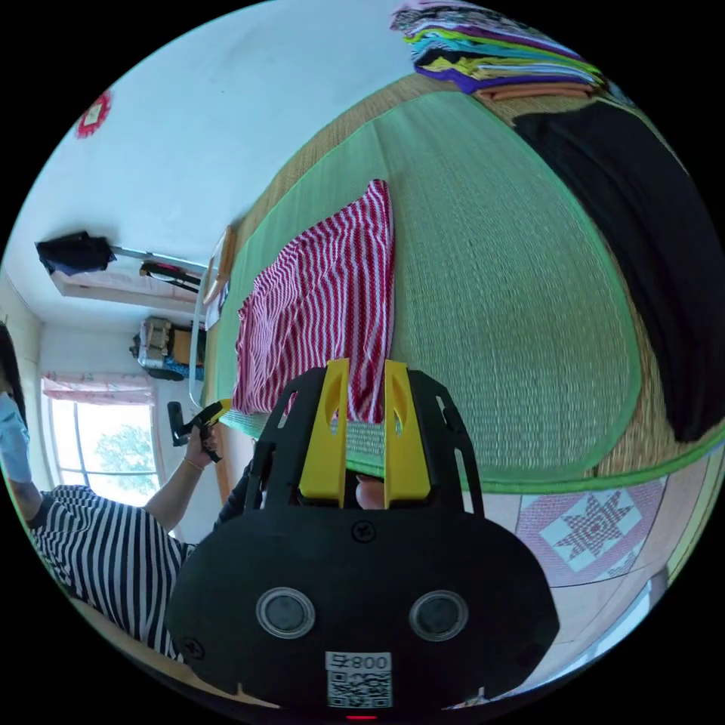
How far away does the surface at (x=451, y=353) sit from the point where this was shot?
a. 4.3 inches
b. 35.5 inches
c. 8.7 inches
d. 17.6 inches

c

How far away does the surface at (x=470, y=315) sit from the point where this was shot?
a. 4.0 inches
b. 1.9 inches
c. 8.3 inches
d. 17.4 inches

c

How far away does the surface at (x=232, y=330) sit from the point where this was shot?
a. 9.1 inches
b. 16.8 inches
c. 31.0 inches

c

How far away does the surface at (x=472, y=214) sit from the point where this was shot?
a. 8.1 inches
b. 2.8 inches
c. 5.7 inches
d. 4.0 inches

a

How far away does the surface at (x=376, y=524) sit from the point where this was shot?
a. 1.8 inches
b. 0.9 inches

a

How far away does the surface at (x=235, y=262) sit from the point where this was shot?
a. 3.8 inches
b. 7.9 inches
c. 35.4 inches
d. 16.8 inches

c

